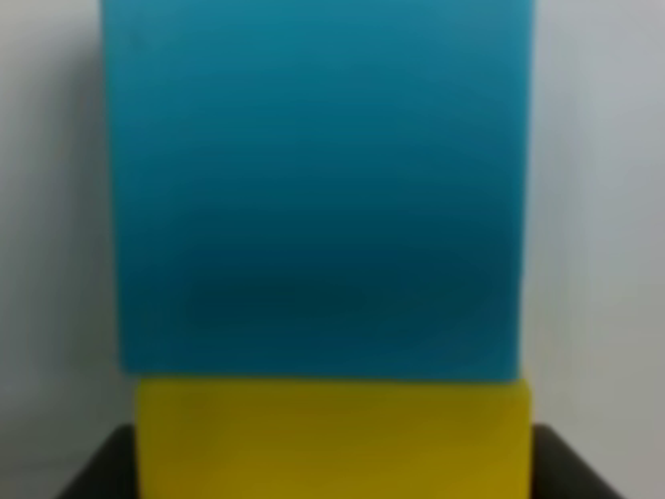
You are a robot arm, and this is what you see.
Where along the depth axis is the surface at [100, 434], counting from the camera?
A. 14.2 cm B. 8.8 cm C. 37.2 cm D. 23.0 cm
A.

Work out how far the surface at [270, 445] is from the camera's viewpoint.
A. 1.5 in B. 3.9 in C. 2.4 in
B.

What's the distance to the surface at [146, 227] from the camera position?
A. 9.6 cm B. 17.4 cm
A.

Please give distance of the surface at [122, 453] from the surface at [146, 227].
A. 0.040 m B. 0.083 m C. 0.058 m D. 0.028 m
D.

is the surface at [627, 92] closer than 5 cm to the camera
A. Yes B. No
B.

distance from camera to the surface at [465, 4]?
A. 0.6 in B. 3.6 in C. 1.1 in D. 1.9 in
B.

